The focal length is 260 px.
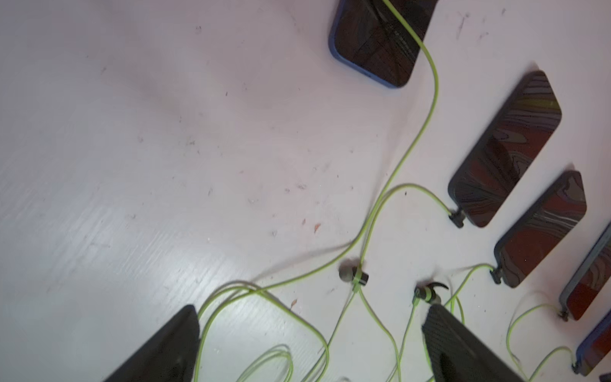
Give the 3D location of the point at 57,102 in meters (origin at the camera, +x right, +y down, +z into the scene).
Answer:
(-0.129, -0.043, 0.133)

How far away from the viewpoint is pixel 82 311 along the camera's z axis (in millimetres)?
163

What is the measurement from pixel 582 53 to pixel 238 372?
45.6cm

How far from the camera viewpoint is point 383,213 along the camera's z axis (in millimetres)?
226

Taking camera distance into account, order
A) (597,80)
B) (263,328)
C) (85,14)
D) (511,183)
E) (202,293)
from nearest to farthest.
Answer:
1. (85,14)
2. (202,293)
3. (263,328)
4. (511,183)
5. (597,80)

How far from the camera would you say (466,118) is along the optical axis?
233 millimetres

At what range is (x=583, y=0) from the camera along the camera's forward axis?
25.0 centimetres

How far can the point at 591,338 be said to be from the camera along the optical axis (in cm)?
44.0

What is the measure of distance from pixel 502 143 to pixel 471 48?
0.308 feet

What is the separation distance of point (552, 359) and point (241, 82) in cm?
59.3

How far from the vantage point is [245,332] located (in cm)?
20.6

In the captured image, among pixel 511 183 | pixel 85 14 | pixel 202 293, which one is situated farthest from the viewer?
pixel 511 183

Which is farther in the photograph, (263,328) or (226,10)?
(263,328)

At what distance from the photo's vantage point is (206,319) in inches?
7.58

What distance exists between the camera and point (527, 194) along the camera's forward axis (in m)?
0.294

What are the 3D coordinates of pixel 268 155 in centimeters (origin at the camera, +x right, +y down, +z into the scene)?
(-2.5, -2.4, 17.8)

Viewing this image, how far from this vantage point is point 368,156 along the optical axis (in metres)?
0.206

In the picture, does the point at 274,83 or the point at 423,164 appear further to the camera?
the point at 423,164

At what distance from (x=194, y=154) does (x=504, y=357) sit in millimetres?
461

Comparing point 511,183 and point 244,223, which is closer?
point 244,223

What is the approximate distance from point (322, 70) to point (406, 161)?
0.104 meters

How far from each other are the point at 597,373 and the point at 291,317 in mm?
670

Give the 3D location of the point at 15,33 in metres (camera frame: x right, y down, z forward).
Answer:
(-0.139, -0.071, 0.122)
